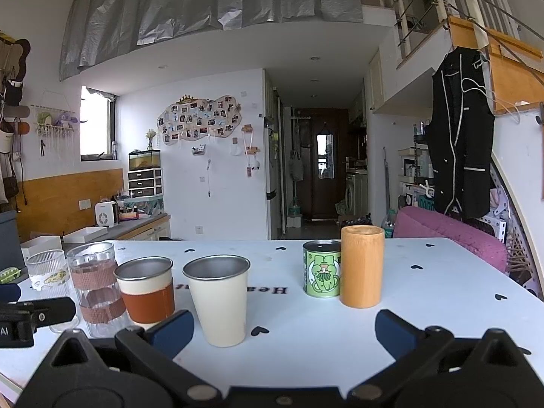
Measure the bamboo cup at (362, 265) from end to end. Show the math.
Physical size ≈ 13.1 cm
Edge pixels: (361, 308), (363, 225)
Size in the image = √((363 - 361)² + (308 - 225)²) = 83 px
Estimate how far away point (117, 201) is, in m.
2.469
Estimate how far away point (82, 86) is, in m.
1.875
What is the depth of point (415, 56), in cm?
114.9
